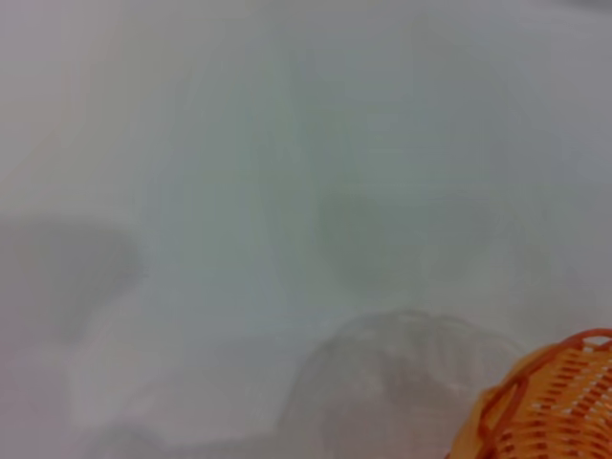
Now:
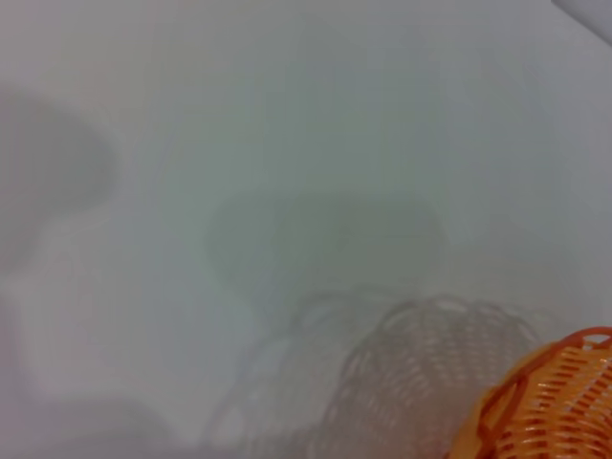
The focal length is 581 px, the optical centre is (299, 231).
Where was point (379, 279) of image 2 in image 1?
[427, 288]
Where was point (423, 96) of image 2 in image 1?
[427, 125]
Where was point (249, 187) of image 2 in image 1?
[307, 249]
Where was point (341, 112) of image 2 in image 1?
[362, 164]
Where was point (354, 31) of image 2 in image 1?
[356, 95]
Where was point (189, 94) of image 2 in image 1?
[246, 196]
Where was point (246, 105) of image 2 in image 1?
[288, 188]
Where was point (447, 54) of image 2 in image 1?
[439, 81]
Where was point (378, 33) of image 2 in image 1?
[376, 89]
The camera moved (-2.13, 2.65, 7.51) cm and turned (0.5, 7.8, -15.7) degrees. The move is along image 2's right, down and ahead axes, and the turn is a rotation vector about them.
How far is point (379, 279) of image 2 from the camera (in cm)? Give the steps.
Same point in image 1: (427, 288)
Lens distortion: small
With the camera's turn undone = (427, 288) rotated by (-0.5, -7.8, 15.7) degrees = (327, 313)
Shift in x = 327 - 379 = -52 px
Pixels from centre = 327 - 299 = 28 px
Depth = (focal length · move right - pixels from centre · move ahead) / shift = (581 · (-2.13) - 28 · 7.51) / (-52) = (-1237.53 - 210.28) / (-52) = -1447.81 / (-52) = 27.8 cm
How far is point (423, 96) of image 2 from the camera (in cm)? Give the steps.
Same point in image 1: (427, 125)
Lens distortion: small
With the camera's turn undone = (427, 125) rotated by (-0.5, -7.8, 15.7) degrees = (369, 160)
Shift in y = 160 - 96 = 64 px
Pixels from centre = 160 - 231 = -71 px
Depth = (focal length · move down - pixels from centre · move ahead) / shift = (581 · 2.65 - (-71) · 7.51) / 64 = (1539.65 - (-533.21)) / 64 = 2072.86 / 64 = 32.4 cm
